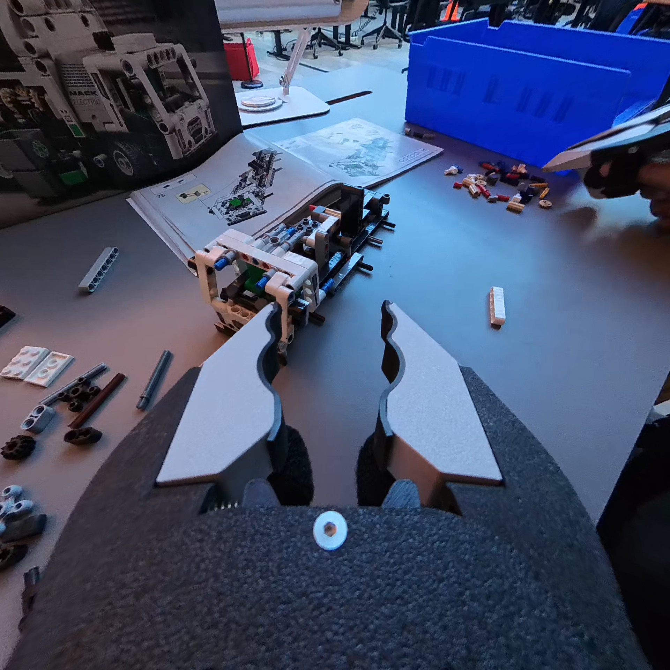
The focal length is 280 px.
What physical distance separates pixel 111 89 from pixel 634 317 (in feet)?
1.694

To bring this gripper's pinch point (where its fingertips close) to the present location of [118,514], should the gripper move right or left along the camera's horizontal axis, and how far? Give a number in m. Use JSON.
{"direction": "left", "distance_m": 0.043}

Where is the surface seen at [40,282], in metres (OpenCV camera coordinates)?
(-0.259, -0.046, 0.247)

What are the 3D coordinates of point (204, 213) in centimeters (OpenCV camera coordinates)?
(-14.1, -13.2, 30.5)

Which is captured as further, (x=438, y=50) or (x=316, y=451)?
(x=438, y=50)

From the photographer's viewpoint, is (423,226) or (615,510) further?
(423,226)

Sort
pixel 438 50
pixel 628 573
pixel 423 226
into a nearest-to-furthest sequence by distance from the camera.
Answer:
pixel 628 573
pixel 423 226
pixel 438 50

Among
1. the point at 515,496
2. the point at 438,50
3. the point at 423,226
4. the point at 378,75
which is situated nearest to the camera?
the point at 515,496

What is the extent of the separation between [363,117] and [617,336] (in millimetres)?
493

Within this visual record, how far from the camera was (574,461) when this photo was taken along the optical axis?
0.533 ft

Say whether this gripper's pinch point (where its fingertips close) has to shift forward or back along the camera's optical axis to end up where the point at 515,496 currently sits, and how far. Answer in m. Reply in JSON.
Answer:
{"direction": "back", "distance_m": 0.094}

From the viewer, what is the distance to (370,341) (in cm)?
21.2

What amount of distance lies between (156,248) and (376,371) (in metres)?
0.244

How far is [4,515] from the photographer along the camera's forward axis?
0.461 ft

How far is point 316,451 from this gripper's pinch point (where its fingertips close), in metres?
0.085

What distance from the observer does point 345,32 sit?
4199 millimetres

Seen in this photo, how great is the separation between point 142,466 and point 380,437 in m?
0.057

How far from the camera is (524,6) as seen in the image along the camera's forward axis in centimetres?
328.6

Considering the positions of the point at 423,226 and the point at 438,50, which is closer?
the point at 423,226

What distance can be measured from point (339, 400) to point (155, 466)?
0.129 meters

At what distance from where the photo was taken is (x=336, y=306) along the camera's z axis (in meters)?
0.232

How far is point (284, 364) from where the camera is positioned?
19.9 centimetres

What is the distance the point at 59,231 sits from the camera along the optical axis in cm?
29.0

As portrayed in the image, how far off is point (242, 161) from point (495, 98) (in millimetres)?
337

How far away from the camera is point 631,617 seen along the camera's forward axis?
12.7cm

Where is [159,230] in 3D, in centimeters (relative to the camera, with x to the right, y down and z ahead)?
(-18.2, -10.8, 29.0)

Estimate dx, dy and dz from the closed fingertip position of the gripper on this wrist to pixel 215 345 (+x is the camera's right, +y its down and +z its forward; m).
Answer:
(-0.089, 0.022, 0.056)
